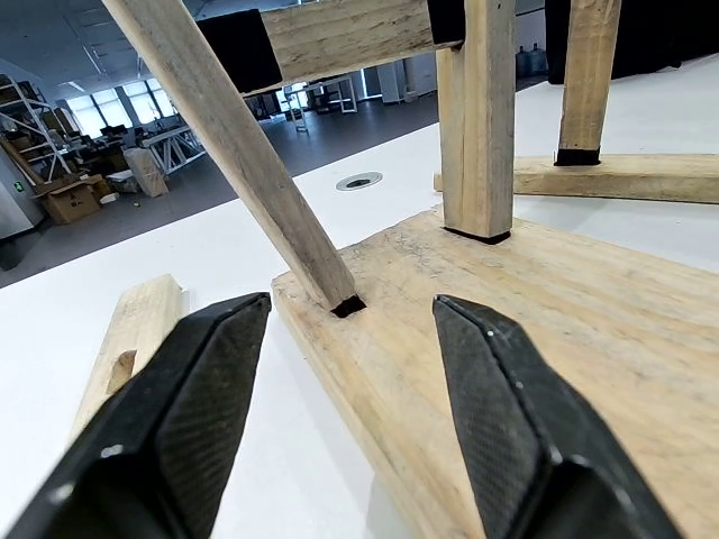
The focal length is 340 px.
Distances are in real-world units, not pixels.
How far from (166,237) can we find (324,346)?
352 millimetres

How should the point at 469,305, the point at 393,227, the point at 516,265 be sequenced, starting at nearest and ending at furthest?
the point at 469,305 → the point at 516,265 → the point at 393,227

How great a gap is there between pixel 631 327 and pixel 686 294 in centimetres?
3.0

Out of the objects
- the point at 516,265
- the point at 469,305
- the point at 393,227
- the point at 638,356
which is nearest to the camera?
the point at 469,305

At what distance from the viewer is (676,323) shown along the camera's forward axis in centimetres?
12.1

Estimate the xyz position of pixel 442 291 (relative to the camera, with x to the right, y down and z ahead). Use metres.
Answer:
(0.039, 0.002, 0.161)

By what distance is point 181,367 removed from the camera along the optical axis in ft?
0.196

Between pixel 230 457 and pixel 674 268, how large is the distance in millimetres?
180

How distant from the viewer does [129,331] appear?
21.3 cm

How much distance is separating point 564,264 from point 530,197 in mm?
161

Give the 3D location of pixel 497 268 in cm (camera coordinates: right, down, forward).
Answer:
(6.8, -0.9, 16.8)

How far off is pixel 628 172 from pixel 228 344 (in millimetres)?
298

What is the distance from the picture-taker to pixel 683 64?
523 mm

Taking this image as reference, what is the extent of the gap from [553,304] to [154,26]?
0.178 m

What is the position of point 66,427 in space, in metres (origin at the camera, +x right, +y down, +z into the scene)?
(-0.169, 0.081, 0.197)

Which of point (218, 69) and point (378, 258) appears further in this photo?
point (378, 258)

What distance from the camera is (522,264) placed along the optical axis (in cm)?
16.7

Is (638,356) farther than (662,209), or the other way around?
(662,209)

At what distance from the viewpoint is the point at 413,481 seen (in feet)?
0.312

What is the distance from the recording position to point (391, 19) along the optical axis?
0.486 ft

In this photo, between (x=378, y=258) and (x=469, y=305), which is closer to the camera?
(x=469, y=305)

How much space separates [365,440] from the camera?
0.111m

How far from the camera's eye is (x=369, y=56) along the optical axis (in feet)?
0.490
